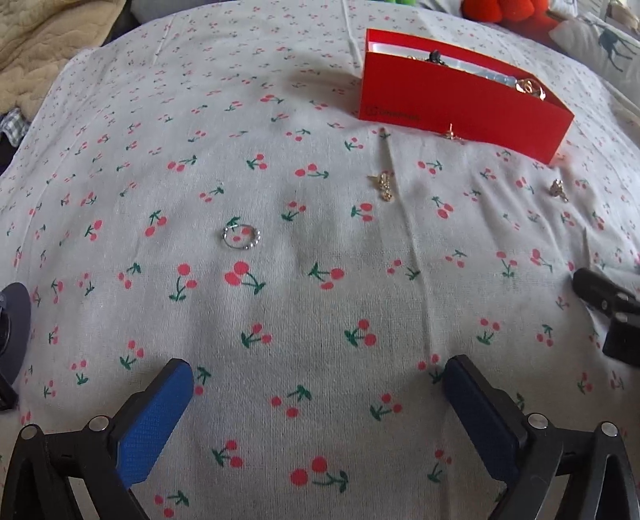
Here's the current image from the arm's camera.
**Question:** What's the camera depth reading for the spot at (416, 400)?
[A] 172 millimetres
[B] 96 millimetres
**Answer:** B

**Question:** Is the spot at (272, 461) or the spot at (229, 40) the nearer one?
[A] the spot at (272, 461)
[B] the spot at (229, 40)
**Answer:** A

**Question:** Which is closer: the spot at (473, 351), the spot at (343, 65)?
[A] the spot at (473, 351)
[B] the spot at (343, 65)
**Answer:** A

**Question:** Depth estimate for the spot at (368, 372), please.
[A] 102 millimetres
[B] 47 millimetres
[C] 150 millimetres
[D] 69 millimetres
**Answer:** A

